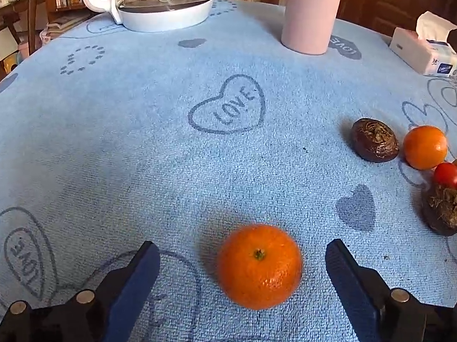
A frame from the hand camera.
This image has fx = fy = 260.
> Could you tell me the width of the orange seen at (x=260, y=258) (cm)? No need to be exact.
about 4 cm
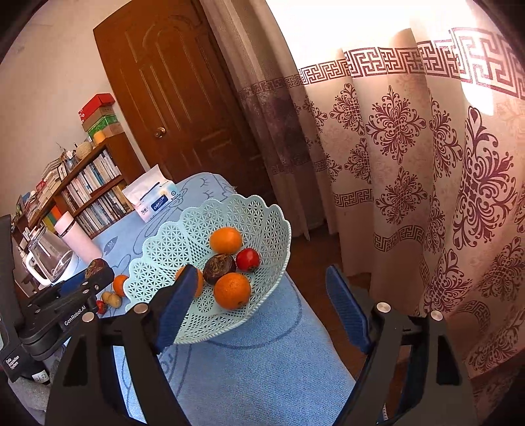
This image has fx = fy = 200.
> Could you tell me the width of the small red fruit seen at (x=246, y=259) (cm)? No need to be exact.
about 3 cm
